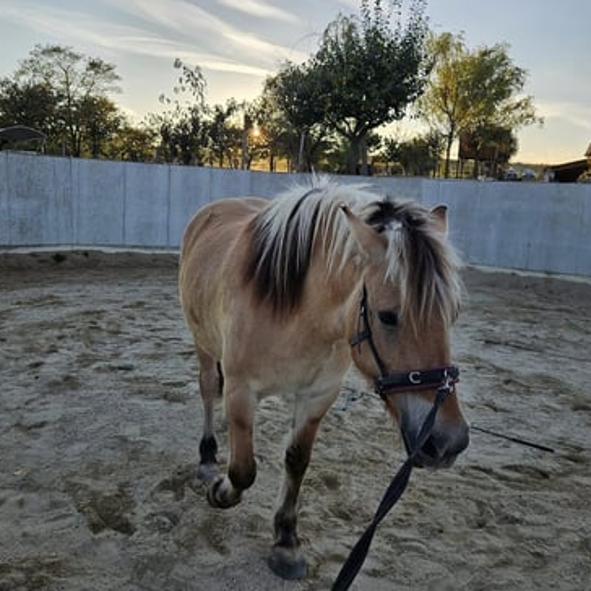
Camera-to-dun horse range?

about 2.32 m

